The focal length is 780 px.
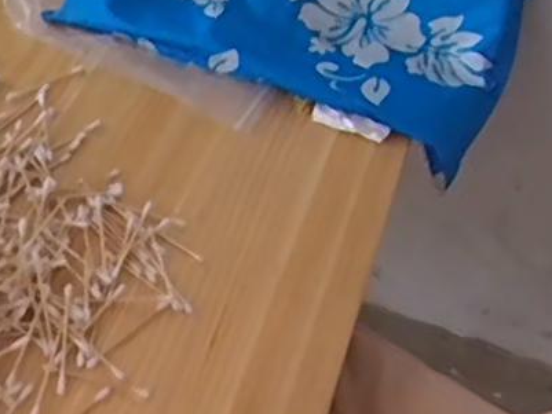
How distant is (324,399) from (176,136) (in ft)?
0.71

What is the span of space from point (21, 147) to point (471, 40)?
1.118 feet

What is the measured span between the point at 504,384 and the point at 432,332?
0.305ft

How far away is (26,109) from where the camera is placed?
0.59 m

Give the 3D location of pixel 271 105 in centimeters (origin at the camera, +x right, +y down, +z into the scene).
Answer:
(-0.4, -7.9, 60.3)

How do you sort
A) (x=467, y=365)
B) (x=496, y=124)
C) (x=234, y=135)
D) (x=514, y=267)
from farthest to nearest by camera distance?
(x=467, y=365), (x=514, y=267), (x=496, y=124), (x=234, y=135)

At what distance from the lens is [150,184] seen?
1.858 feet

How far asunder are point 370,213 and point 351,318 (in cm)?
7.9

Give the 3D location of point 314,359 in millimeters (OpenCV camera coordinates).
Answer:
(23, 98, 518)

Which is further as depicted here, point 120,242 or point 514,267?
point 514,267

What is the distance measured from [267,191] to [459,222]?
0.31 m

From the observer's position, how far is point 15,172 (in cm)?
53.9

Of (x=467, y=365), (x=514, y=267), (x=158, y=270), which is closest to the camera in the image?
(x=158, y=270)

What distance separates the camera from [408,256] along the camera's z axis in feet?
2.88

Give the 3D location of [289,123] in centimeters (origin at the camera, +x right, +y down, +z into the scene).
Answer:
(0.9, -6.4, 59.7)

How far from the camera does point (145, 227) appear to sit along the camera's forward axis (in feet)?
1.76

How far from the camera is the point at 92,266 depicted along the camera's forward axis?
0.51 m

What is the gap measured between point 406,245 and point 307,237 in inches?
13.00

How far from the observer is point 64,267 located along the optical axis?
50.2cm

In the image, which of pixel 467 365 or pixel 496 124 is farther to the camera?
pixel 467 365

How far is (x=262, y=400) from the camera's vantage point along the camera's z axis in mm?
497

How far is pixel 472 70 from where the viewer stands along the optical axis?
0.59 metres
